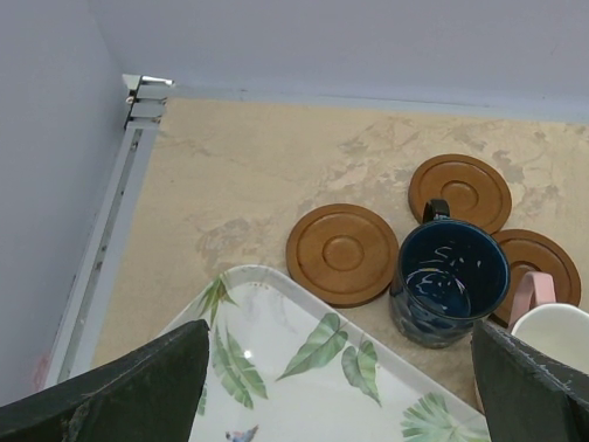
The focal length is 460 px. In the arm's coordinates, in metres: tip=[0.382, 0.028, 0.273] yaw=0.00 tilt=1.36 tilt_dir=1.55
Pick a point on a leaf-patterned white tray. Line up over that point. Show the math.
Leaf-patterned white tray: at (321, 428)
Spot straight below the gripper: (331, 440)
Gap right in the image ≈ -0.008 m
Gap up in the image ≈ 0.009 m
Image right, in the arm's axes = (cos(yaw), sin(yaw)) = (cos(0.00), sin(0.00)) = (1.000, 0.000)
Image up, in the arm's axes = (-sin(yaw), cos(yaw)) = (0.000, 1.000)
Move = gap right × image right + gap up × image up = -0.008 × (1.000, 0.000) + 0.009 × (0.000, 1.000) = (-0.008, 0.009) m
Goal = tip + move = (0.382, 0.028) + (-0.008, 0.009) = (0.374, 0.037) m
Length of the move = √((-0.008)² + 0.009²) = 0.012 m
Lined up before moving (within 0.02 m)? 0.012 < 0.02, so yes
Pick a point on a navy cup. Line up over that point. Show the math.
Navy cup: at (450, 283)
Spot straight below the gripper: (331, 440)
Gap right in the image ≈ 0.105 m
Gap up in the image ≈ 0.133 m
Image right, in the arm's axes = (cos(yaw), sin(yaw)) = (cos(0.00), sin(0.00)) = (1.000, 0.000)
Image up, in the arm's axes = (-sin(yaw), cos(yaw)) = (0.000, 1.000)
Move = gap right × image right + gap up × image up = 0.105 × (1.000, 0.000) + 0.133 × (0.000, 1.000) = (0.105, 0.133) m
Goal = tip + move = (0.382, 0.028) + (0.105, 0.133) = (0.487, 0.161) m
Length of the move = √(0.105² + 0.133²) = 0.169 m
Lined up before moving (within 0.02 m)? 0.169 ≥ 0.02, so no
